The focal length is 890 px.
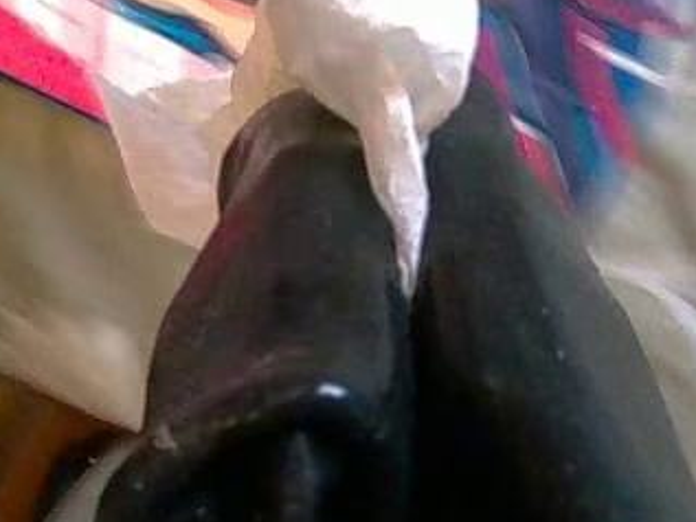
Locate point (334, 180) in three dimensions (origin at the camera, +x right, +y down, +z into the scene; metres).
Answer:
(-0.001, -0.006, 0.061)

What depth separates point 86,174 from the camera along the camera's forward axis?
0.749 ft

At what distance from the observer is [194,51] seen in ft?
0.671

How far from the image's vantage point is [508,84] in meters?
0.207

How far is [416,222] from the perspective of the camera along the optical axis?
0.061 metres

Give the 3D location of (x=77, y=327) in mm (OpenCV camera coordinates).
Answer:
(-80, 20, 260)

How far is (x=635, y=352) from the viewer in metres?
0.066

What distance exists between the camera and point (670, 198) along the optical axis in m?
0.215

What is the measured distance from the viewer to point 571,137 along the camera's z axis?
21.1 centimetres

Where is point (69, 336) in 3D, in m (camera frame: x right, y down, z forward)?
(-0.083, 0.023, 0.263)

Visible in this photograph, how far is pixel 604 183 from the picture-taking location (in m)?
0.213

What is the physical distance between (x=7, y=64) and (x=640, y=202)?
0.156 meters

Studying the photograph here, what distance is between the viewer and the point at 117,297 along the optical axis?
0.831 feet
